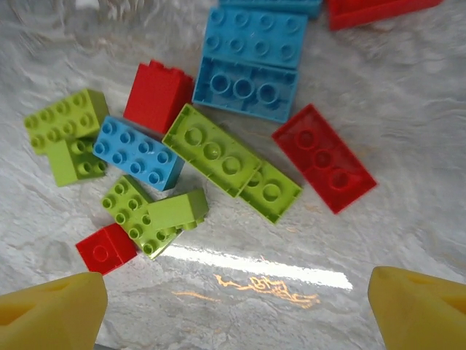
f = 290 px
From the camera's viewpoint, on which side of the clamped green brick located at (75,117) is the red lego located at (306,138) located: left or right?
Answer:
Right
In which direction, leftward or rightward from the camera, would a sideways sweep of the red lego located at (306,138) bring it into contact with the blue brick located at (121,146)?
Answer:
Leftward
